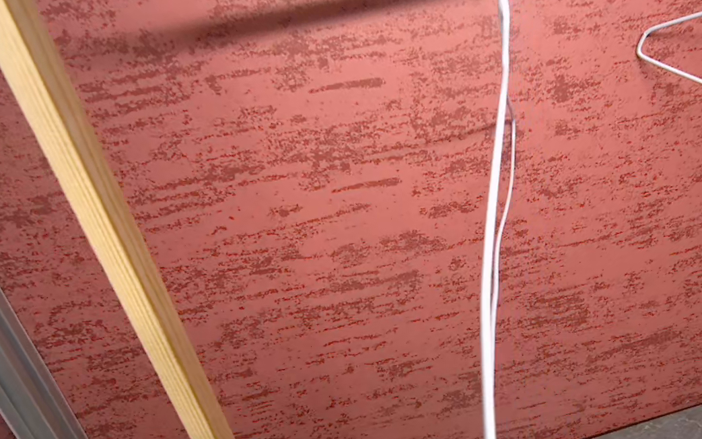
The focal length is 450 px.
depth from camera for the spot at pixel (536, 147)
Use a full sentence. The picture puts the spot at pixel (536, 147) at a depth of 42.4 cm.
I want to know how far the spot at pixel (648, 236) is from the spot at pixel (64, 41). Use a full sentence. Between the spot at pixel (648, 236) and the spot at pixel (64, 41), the distance is 57.0 cm.
Range to the spot at pixel (622, 390)? Use a full sentence. Along the camera's viewing axis, the spot at pixel (622, 390) is 53.3 cm out.
how far the spot at pixel (18, 35) from the spot at pixel (626, 293)
Use a full sentence. A straight line from the spot at pixel (18, 35) to the spot at pixel (626, 293) would be 54.8 cm long.
